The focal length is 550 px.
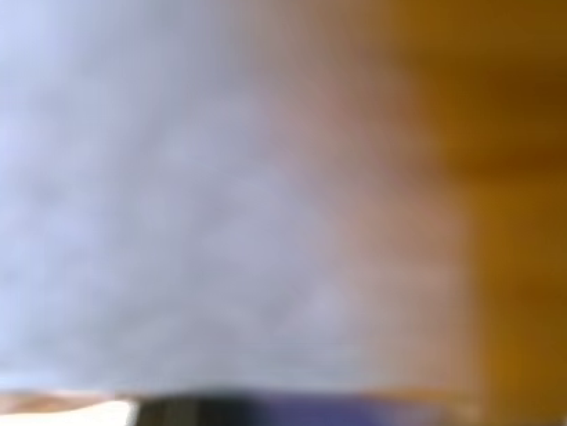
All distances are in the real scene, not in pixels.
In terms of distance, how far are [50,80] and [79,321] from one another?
0.03 metres

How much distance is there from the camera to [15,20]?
64 millimetres

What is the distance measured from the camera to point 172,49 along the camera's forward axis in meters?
0.06

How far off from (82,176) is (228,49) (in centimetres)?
2.4

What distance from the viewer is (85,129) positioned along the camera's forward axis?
66 millimetres

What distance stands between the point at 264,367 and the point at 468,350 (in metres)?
0.02

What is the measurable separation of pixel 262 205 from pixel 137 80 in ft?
0.07

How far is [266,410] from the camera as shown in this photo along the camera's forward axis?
6.4 cm

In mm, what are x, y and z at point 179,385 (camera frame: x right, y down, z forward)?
(-13, 21, 66)

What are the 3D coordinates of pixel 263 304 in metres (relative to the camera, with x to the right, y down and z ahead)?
(-0.002, 0.011, 0.065)

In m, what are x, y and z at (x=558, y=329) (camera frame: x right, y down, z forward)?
(0.030, 0.013, 0.060)

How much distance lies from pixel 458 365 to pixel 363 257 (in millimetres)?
16

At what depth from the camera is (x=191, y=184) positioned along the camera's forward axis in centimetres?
6.5

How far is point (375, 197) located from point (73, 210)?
0.122 feet

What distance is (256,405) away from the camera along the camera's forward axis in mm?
64

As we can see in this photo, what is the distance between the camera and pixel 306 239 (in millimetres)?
63

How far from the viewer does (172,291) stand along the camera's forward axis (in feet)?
0.22

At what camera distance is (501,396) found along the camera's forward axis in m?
0.06
